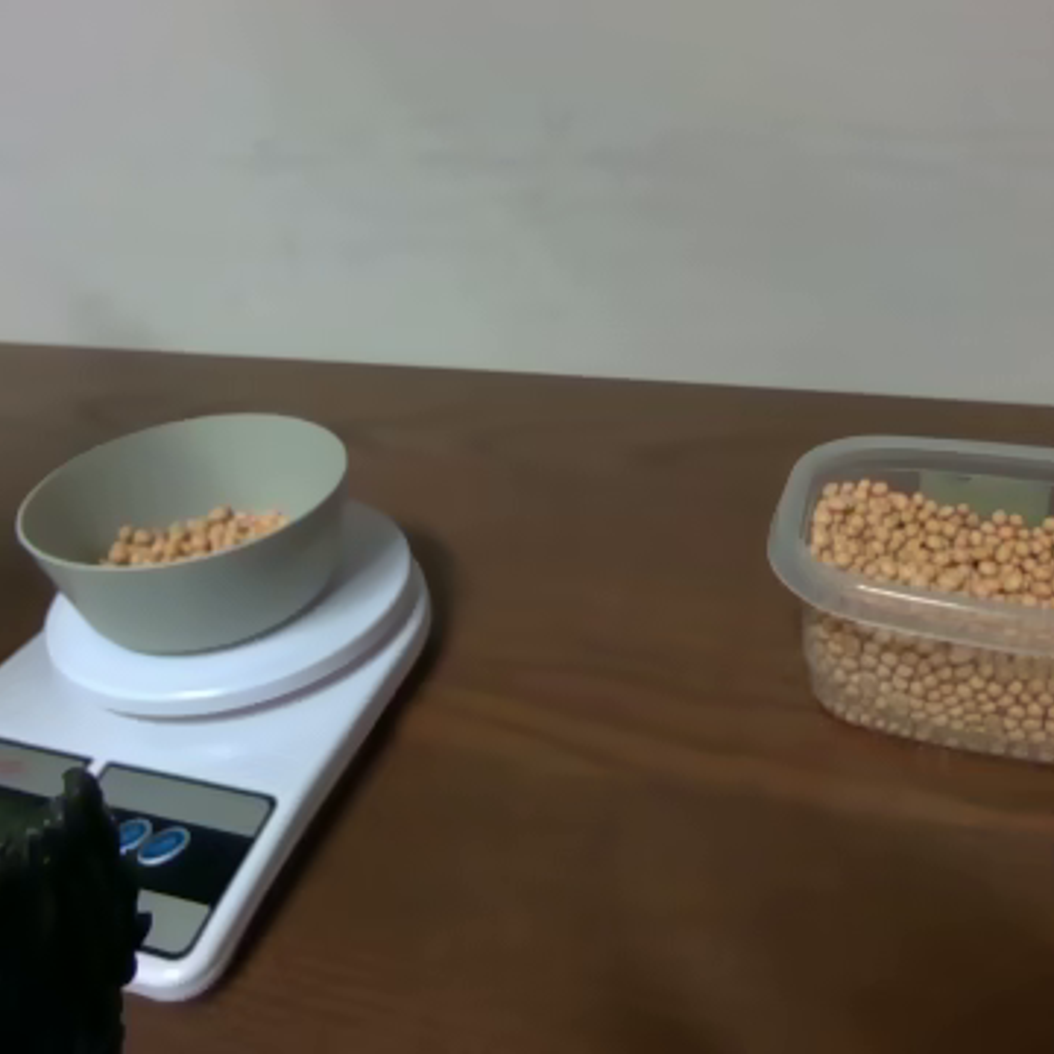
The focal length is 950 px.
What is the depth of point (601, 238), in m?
0.599
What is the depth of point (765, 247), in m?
0.575
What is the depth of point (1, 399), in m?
0.674
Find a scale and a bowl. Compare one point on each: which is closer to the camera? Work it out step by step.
Scale: at (215, 736), depth ~ 32.8 cm
Bowl: at (262, 464), depth ~ 41.0 cm
Comparison: 32.8 < 41.0
Closer to the camera: scale
